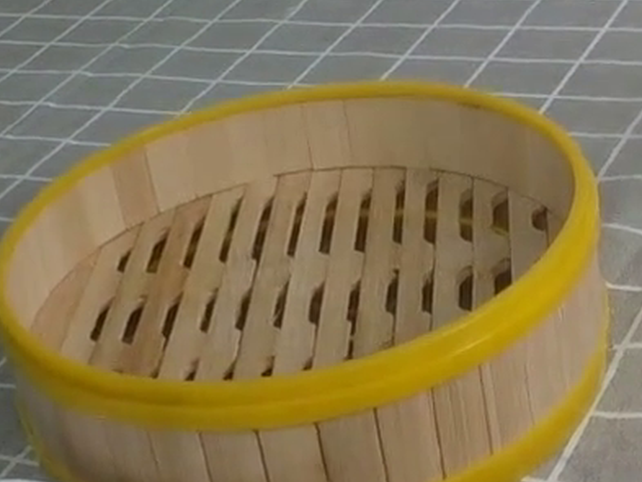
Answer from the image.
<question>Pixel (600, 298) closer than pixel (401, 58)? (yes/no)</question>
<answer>Yes</answer>
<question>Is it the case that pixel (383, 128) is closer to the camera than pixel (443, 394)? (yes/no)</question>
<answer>No</answer>
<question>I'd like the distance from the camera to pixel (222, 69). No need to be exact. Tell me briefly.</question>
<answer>That's 84 cm.</answer>
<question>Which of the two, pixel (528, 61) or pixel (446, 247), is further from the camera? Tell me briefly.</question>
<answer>Pixel (528, 61) is further away.</answer>
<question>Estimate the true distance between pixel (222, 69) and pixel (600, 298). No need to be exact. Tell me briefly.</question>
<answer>Estimated: 37 cm.</answer>
